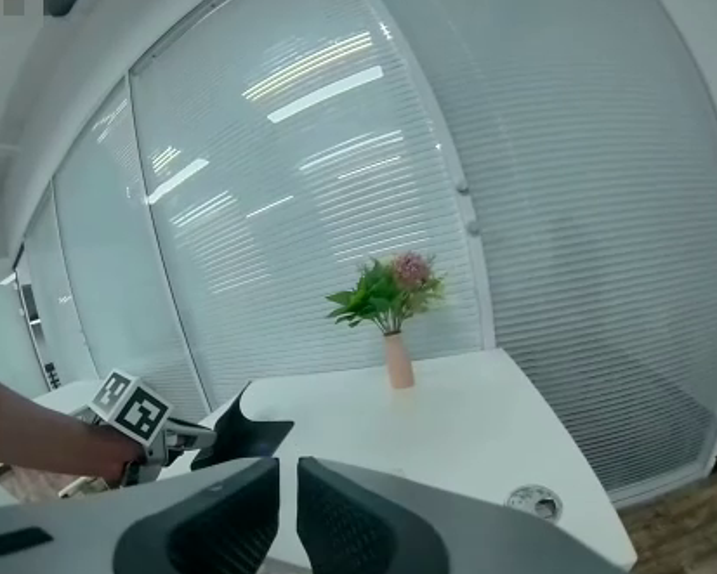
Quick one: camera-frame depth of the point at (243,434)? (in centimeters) 48.6 centimeters
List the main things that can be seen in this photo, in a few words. Table, flower vase, glass partitions, blinds, grippers, marker cube, arm
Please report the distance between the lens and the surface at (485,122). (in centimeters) 67.5 centimeters
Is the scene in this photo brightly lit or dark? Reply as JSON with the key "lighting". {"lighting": "brightly lit"}
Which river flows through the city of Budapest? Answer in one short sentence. The Danube flows through Budapest.
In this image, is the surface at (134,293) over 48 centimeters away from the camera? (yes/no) yes
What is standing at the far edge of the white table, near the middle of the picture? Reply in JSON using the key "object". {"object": "vase of flowers"}
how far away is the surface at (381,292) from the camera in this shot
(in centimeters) 55.7 centimeters
